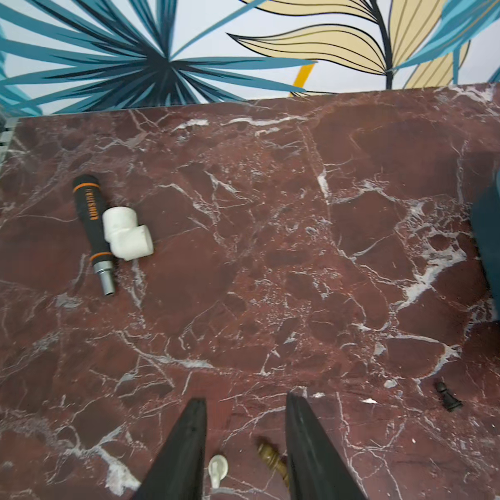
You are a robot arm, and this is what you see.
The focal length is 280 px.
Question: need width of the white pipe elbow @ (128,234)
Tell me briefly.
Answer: For the white pipe elbow @ (128,234), the width is 49 mm.

